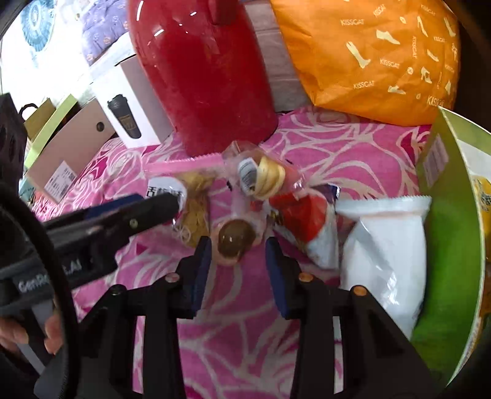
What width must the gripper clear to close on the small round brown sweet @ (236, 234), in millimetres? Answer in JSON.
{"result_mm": 27}

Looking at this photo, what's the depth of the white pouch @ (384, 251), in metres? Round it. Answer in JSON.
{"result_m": 0.08}

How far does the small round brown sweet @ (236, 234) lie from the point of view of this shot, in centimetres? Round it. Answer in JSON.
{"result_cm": 13}

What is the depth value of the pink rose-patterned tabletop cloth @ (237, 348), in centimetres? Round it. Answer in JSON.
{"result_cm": 9}

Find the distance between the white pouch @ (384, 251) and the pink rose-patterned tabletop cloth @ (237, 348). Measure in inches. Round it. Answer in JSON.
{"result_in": 4}

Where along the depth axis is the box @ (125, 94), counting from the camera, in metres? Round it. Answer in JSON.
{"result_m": 0.21}

